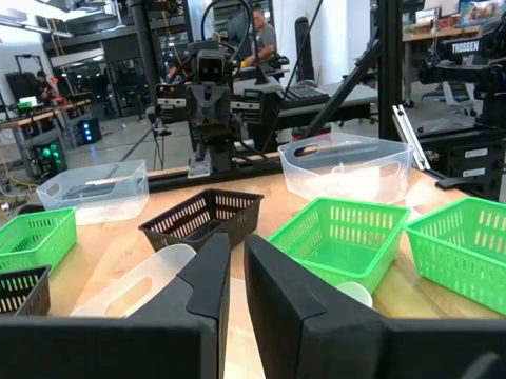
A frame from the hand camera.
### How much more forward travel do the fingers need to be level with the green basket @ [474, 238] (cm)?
24.3 centimeters

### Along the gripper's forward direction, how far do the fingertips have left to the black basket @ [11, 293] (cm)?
24.2 centimeters

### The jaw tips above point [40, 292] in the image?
yes

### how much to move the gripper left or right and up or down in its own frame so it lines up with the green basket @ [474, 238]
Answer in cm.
29.1 centimeters right / 12.2 centimeters down

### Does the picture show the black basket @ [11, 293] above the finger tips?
no

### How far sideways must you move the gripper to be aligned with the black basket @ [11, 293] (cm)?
24.3 centimeters left

